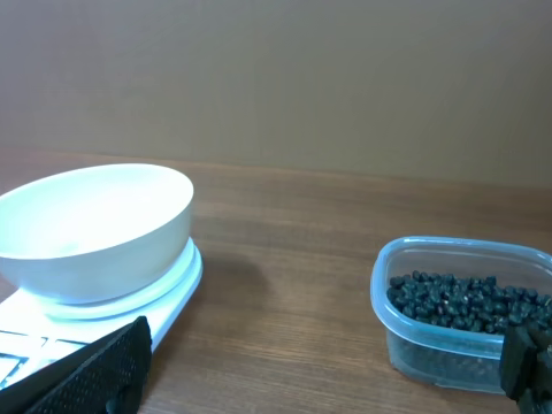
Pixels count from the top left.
I need to center on the bowl at [81, 235]. Shift left or right? -> left
Looking at this frame, how far are the fingertips from the scale at [32, 331]? -> 317 millimetres in a straight line.
Determine the axial distance between the fingertips and the bowl at [81, 235]. -> About 255 millimetres.
